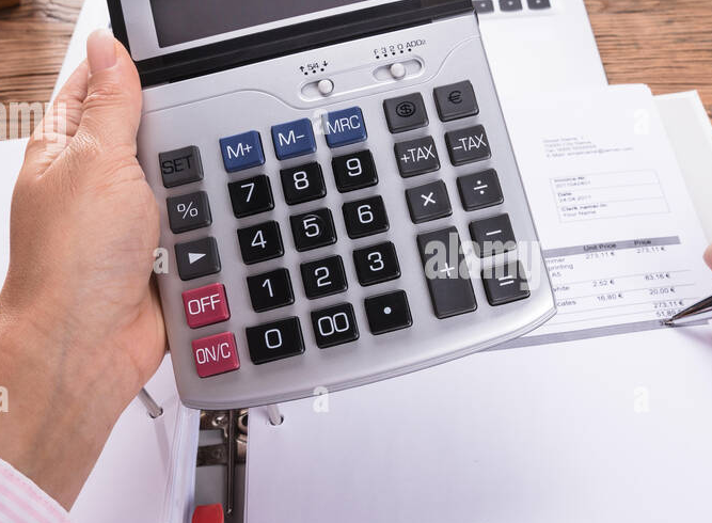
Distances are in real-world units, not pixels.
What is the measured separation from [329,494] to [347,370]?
0.24ft

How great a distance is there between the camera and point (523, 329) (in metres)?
0.45

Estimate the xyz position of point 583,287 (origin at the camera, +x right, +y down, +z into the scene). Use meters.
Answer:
(0.14, 0.02, 0.54)

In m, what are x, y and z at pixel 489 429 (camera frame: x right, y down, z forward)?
(0.07, 0.09, 0.48)

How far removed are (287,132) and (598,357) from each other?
22 centimetres

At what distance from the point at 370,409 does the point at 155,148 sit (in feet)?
0.62

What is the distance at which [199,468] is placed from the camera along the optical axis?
51 centimetres

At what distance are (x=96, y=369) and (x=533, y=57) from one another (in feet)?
1.31

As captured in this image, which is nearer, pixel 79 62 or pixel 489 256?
pixel 489 256

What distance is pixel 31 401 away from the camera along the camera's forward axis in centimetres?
46

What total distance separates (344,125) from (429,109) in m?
0.05

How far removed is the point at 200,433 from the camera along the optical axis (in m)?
0.53

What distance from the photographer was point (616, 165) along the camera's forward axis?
1.92ft

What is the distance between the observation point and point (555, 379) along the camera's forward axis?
1.63 feet

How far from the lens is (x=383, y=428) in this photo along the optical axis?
495 millimetres

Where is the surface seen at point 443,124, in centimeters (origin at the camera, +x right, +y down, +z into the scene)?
(5, -8, 51)

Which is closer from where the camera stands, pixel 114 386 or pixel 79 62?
pixel 114 386

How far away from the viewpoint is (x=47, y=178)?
1.66 feet

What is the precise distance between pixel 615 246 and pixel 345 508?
239mm

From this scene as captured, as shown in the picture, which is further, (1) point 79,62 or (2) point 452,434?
(1) point 79,62

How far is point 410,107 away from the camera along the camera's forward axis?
20.0 inches
